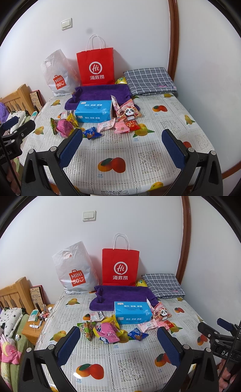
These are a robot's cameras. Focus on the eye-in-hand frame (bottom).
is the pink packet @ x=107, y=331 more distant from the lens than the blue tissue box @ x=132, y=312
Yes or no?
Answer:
no
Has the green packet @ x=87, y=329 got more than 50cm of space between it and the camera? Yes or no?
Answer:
no
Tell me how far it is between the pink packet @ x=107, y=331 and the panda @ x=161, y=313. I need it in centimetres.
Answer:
~26.6cm
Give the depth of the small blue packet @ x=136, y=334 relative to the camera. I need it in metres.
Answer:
~0.321m
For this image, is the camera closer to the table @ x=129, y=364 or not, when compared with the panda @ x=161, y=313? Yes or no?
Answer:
yes
